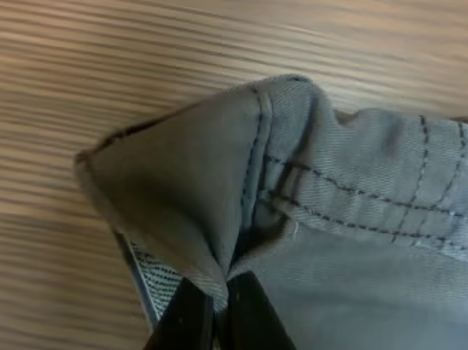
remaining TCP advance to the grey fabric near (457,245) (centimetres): 5
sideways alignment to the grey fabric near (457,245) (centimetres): right by 8
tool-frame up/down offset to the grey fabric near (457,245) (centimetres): down by 3
